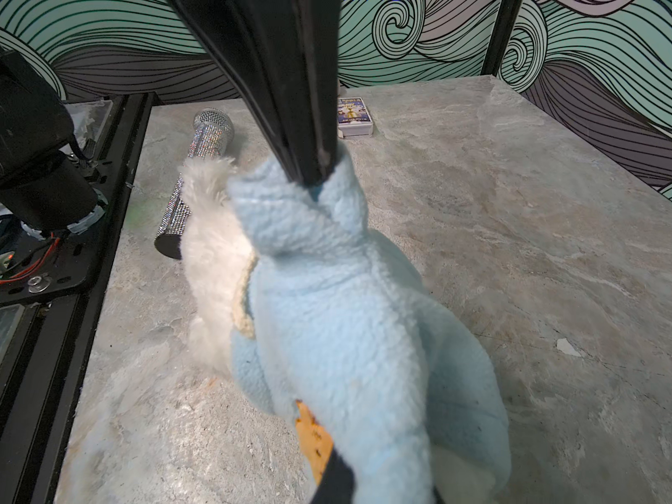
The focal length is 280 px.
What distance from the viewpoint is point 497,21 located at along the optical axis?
0.59m

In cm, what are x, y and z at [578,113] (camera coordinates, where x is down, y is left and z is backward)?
(-24.9, -46.6, -48.2)

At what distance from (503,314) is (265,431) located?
23.1 cm

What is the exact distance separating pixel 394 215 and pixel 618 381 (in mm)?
264

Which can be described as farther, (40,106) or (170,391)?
(40,106)

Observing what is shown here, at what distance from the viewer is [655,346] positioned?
0.760 ft

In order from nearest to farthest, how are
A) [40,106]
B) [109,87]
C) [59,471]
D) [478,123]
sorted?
[59,471] < [40,106] < [478,123] < [109,87]

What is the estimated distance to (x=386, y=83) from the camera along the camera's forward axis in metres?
0.63

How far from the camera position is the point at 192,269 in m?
0.12

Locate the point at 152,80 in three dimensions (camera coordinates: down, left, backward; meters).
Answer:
(-0.286, 0.320, -0.550)

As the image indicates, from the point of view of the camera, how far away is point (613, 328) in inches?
9.65

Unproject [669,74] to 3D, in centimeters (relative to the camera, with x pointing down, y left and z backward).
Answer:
(-24.8, -49.2, -35.1)

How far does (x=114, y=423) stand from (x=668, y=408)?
1.433 feet

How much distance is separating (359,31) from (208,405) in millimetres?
631

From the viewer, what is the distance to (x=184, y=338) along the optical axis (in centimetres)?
27.0

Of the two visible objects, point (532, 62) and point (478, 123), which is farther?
point (532, 62)

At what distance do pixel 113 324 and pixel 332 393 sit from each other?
0.29 meters

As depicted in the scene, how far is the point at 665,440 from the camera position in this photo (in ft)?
0.62

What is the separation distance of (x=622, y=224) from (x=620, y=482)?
11.61 inches

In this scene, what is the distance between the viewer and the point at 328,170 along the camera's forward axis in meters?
0.07

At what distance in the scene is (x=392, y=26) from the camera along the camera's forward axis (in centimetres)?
56.3

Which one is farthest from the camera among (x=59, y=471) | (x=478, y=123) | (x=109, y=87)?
(x=109, y=87)

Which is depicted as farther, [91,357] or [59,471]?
[91,357]
